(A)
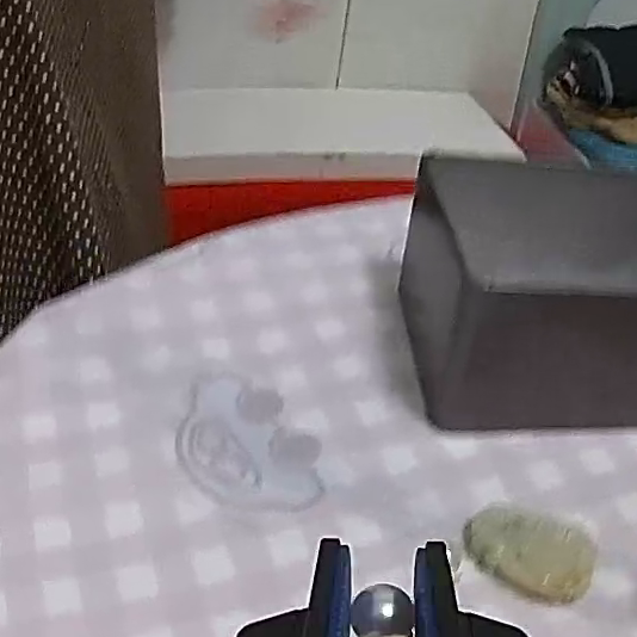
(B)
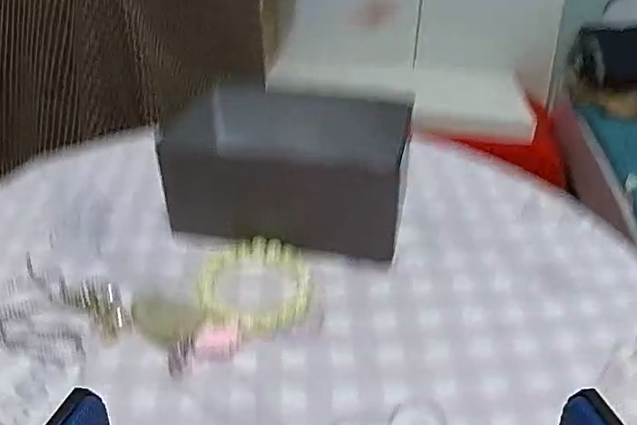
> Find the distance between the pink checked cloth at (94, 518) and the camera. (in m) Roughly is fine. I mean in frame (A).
Estimated at 0.22 meters.
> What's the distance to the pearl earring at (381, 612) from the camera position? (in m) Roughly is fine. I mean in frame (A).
0.12 meters from the camera.
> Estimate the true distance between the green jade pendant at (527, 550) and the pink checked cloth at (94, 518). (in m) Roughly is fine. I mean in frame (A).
They're about 0.14 meters apart.
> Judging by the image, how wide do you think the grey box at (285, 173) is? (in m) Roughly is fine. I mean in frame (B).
My estimate is 0.14 meters.
